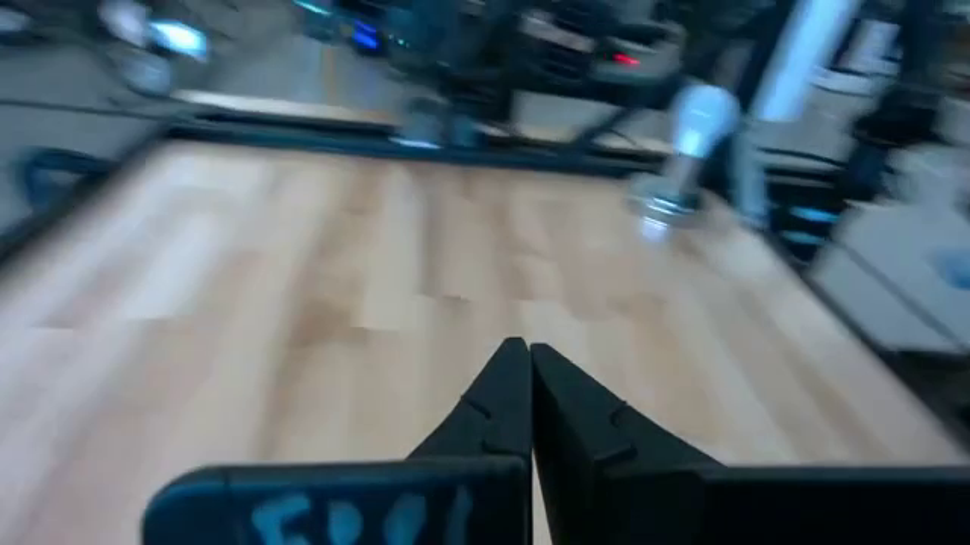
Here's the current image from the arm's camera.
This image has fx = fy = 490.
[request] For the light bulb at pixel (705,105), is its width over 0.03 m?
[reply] yes
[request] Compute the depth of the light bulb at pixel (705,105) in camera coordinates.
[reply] 0.529 m
